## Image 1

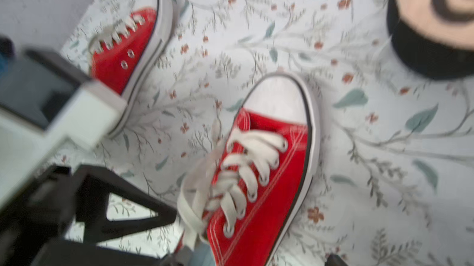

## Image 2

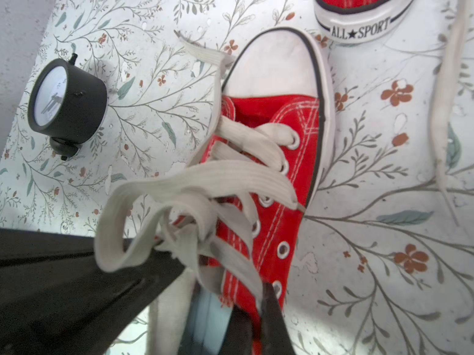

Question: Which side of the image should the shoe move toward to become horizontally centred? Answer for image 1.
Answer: right

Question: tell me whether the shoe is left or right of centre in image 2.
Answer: right

